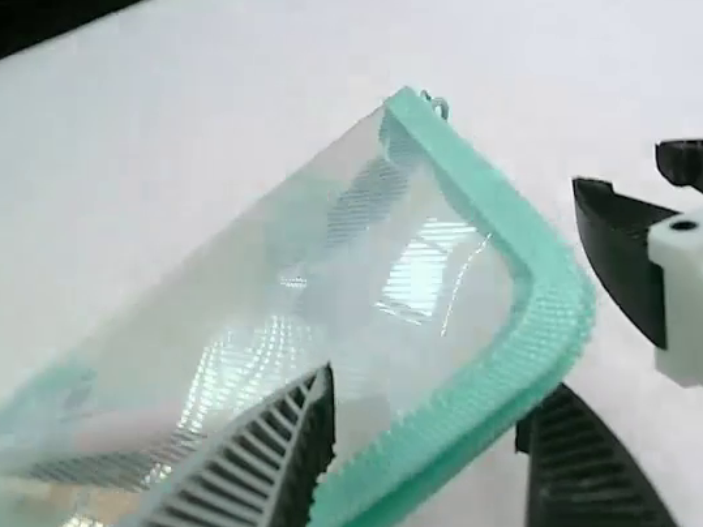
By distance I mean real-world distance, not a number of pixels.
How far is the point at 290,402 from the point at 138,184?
0.250m

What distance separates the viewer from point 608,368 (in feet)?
0.825

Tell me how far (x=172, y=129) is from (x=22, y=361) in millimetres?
138

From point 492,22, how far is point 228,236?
0.205m

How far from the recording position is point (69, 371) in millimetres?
268

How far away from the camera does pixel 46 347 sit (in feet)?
0.897

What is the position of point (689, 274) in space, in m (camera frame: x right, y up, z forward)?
(0.070, -0.002, 0.120)

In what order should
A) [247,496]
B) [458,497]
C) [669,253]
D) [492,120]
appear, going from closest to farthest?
[247,496] → [669,253] → [458,497] → [492,120]

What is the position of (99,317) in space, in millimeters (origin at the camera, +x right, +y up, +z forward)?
(-116, -25, 278)

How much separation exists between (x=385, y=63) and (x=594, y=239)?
212 millimetres

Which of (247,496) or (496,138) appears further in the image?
(496,138)

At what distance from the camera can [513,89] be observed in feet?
1.081

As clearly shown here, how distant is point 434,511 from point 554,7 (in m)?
0.293

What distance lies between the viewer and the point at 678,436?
0.235 metres

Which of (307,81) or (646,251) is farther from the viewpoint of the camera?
(307,81)

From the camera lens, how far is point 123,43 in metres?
0.363

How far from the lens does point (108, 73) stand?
35.1cm

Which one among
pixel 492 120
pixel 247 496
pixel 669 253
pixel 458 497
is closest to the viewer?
pixel 247 496

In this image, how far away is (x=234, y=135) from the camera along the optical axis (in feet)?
1.041

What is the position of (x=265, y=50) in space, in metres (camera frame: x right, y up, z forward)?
(-0.050, 0.123, 0.344)

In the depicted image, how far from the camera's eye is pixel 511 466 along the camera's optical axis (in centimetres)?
23.3

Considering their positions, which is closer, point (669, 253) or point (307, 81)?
point (669, 253)

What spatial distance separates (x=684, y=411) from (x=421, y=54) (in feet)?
0.756
